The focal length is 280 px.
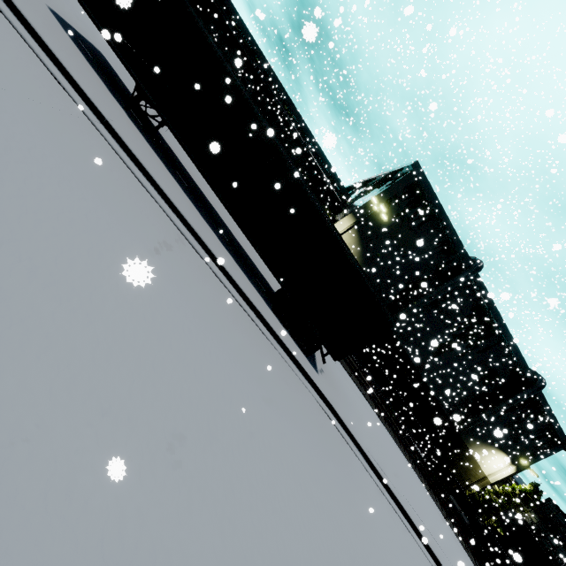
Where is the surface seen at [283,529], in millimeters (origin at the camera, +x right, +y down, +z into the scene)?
(7, 3930, 4516)

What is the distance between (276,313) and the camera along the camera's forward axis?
1095 cm

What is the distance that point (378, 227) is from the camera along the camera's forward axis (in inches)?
1178

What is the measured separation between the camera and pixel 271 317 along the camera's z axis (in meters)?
10.3

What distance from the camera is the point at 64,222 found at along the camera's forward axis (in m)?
4.27

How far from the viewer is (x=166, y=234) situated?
7254mm

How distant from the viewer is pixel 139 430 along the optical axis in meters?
3.33

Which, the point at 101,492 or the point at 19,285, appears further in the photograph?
the point at 19,285

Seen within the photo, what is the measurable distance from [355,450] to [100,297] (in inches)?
397

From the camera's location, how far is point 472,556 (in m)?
19.3

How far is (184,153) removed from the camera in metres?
15.5

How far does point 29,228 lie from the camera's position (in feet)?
12.0

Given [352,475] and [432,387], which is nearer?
[352,475]

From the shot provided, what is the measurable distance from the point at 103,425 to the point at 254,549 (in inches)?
105

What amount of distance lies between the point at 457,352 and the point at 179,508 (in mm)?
37210

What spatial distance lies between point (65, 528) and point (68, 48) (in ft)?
38.0

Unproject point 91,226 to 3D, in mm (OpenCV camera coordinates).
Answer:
(-3235, -949, 4781)

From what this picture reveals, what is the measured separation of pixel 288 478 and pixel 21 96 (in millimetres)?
8799

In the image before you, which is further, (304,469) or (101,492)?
(304,469)

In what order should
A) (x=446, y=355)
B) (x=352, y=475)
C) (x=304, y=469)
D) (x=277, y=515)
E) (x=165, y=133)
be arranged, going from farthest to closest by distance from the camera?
1. (x=446, y=355)
2. (x=165, y=133)
3. (x=352, y=475)
4. (x=304, y=469)
5. (x=277, y=515)

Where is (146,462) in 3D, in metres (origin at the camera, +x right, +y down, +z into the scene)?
(-1.53, 2.02, 3.17)

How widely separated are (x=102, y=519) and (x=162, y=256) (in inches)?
191

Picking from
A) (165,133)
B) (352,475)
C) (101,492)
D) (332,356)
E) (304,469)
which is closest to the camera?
(101,492)
